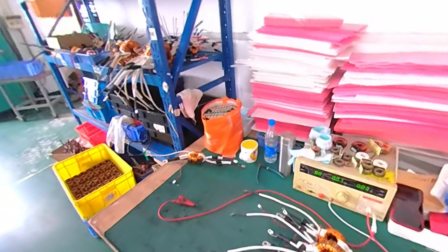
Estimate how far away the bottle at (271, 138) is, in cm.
102.3
